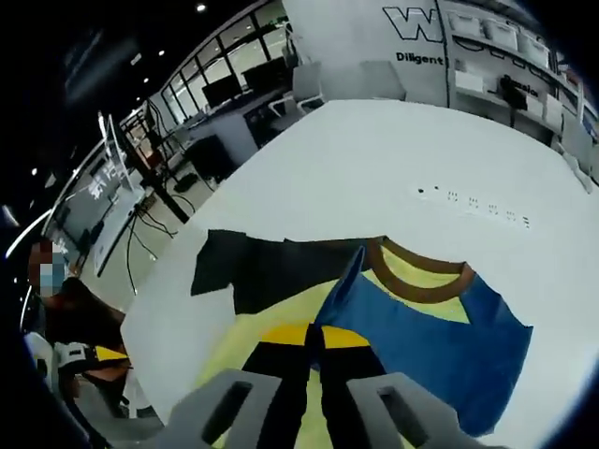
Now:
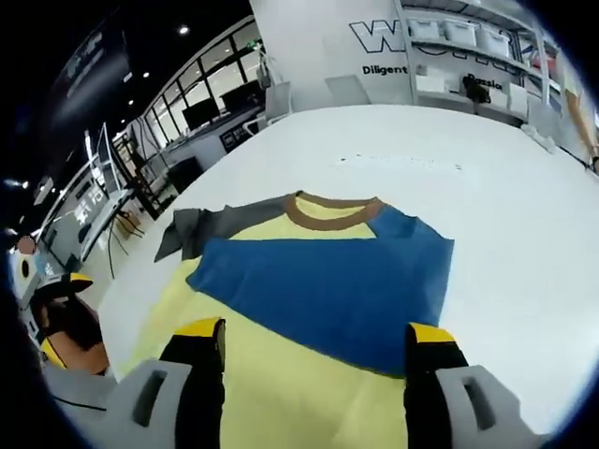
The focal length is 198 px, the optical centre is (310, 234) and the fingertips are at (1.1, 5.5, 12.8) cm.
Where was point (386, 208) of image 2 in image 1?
[475, 278]
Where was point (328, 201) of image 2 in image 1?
[415, 258]
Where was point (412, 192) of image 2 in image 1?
[486, 251]
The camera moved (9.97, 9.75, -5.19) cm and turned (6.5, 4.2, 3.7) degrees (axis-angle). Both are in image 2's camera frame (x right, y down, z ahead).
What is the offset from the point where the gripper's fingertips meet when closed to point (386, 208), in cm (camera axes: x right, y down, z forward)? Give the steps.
In image 1: (475, 278)
Lens distortion: too large to triangulate
Depth by eye ≈ 24.4 cm
Right of the camera ≈ 9.8 cm
Down from the camera ≈ -3.5 cm
From the fingertips = (right, down, depth) − fingertips = (9.8, -3.5, 24.4) − (1.1, 5.5, 12.8) = (8.7, -9.0, 11.6) cm
Is that point where the fingertips would close? no
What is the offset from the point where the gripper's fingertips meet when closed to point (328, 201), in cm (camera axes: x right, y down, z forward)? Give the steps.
In image 1: (415, 258)
Lens distortion: too large to triangulate
Depth by eye ≈ 28.3 cm
Right of the camera = (x − centre x) × depth / focal length = (328 − 310) × 28.3 / 198 = 2.6 cm
Down from the camera = (y − centre y) × depth / focal length = (201 − 234) × 28.3 / 198 = -4.7 cm
From the fingertips = (right, down, depth) − fingertips = (2.6, -4.7, 28.3) − (1.1, 5.5, 12.8) = (1.5, -10.2, 15.5) cm
Is that point where the fingertips would close? no
